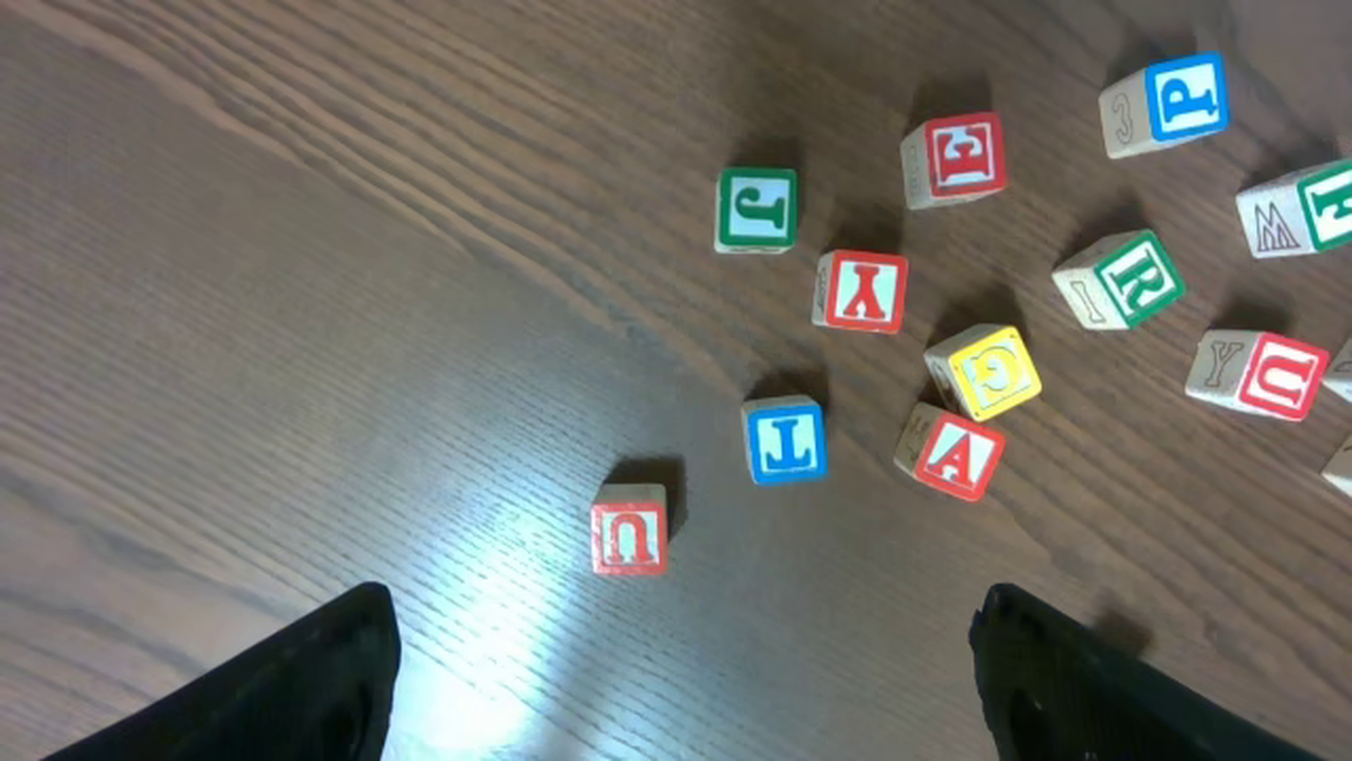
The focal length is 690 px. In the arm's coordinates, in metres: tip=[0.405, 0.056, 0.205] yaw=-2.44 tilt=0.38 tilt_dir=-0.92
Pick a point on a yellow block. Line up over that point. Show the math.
Yellow block: at (998, 379)
Where the gripper would land: (668, 420)
Error right in the image ≈ 0.132 m
Error up in the image ≈ 0.022 m
Image right, in the arm's axes = (cos(yaw), sin(yaw)) = (cos(-2.44), sin(-2.44)) = (-0.764, -0.645)
Image up, in the arm's axes = (-sin(yaw), cos(yaw)) = (0.645, -0.764)
Move = error right * image right + error up * image up = 0.132 * (-0.764, -0.645) + 0.022 * (0.645, -0.764) = (-0.087, -0.102) m
Goal = tip + move = (0.405, 0.056) + (-0.087, -0.102) = (0.318, -0.046) m
Distance to move = sqrt((-0.087)^2 + (-0.102)^2) = 0.134 m
Already lined up (within 0.02 m)? 0.134 >= 0.02, so no
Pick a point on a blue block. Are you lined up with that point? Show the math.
Blue block: at (1186, 81)
Where the gripper would land: (668, 420)
Error right in the image ≈ 0.198 m
Error up in the image ≈ 0.138 m
Image right, in the arm's axes = (cos(yaw), sin(yaw)) = (cos(-2.44), sin(-2.44)) = (-0.764, -0.645)
Image up, in the arm's axes = (-sin(yaw), cos(yaw)) = (0.645, -0.764)
Move = error right * image right + error up * image up = 0.198 * (-0.764, -0.645) + 0.138 * (0.645, -0.764) = (-0.062, -0.233) m
Goal = tip + move = (0.405, 0.056) + (-0.062, -0.233) = (0.343, -0.177) m
Distance to move = sqrt((-0.062)^2 + (-0.233)^2) = 0.241 m
Lined up (within 0.02 m)? 0.241 >= 0.02, so no
